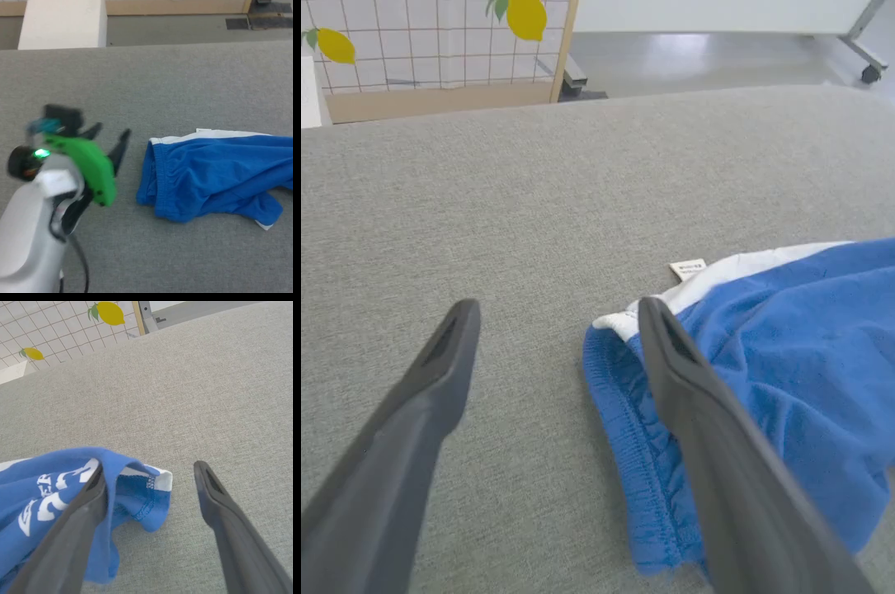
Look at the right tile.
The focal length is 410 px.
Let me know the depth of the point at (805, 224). 32.9 cm
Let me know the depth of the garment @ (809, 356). 19.4 cm
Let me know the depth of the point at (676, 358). 9.1 cm
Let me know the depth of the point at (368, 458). 6.1 cm
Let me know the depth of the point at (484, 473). 17.5 cm
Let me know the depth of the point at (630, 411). 18.4 cm
